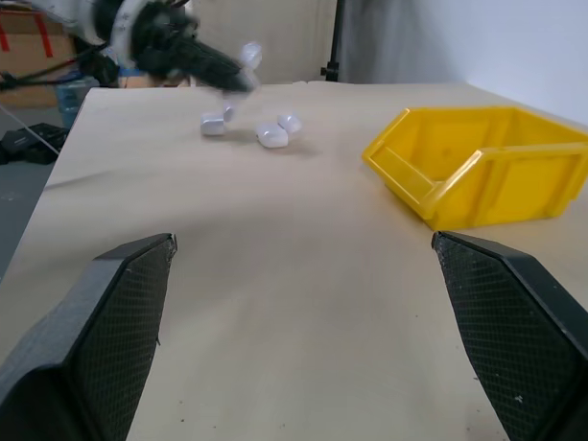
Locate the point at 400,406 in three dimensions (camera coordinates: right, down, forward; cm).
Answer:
(4.9, 8.7, 17.5)

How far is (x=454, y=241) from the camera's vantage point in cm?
9.6

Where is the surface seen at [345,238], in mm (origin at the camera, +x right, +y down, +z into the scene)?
(40, 14, 294)

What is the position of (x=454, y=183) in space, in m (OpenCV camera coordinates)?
(0.119, -0.027, 0.282)

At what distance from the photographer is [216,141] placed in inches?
17.84

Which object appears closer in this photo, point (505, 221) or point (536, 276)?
point (536, 276)

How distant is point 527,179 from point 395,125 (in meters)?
0.124

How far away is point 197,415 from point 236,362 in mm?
32

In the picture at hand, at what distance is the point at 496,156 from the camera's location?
276 millimetres

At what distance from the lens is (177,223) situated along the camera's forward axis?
0.295 m

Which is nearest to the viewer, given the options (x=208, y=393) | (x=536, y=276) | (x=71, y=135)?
(x=536, y=276)

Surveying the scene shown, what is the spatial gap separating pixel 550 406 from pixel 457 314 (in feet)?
0.102

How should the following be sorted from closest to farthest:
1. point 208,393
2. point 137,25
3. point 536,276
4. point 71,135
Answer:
1. point 536,276
2. point 208,393
3. point 137,25
4. point 71,135

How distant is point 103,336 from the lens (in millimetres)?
62

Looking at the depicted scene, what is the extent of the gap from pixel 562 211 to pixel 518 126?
10.7 centimetres

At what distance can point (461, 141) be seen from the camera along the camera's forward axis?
0.401 meters

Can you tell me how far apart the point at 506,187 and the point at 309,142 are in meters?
0.236

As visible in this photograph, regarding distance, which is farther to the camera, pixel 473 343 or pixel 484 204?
pixel 484 204

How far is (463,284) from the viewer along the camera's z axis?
0.293 ft

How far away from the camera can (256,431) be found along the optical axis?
16.0 cm

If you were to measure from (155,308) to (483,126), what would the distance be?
0.410m

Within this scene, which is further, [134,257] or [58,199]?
[58,199]

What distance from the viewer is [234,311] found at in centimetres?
22.0
